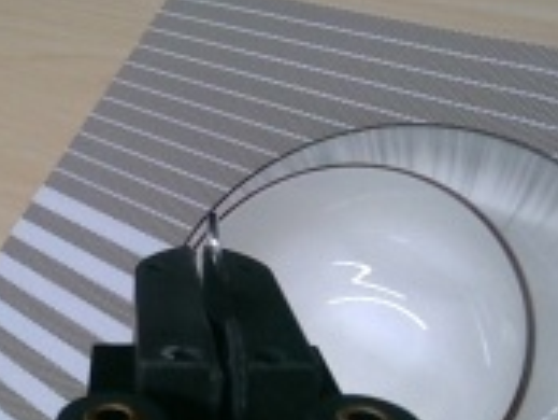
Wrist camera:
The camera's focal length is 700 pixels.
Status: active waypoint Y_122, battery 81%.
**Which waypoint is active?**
The active waypoint is Y_122.

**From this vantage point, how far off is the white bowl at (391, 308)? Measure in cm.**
27.1

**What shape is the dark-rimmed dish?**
The dark-rimmed dish is round.

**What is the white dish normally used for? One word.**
Eating

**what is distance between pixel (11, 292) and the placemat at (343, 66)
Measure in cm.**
20.8

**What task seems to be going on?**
The gripper seems to be grasping or placing a dish by its rim.

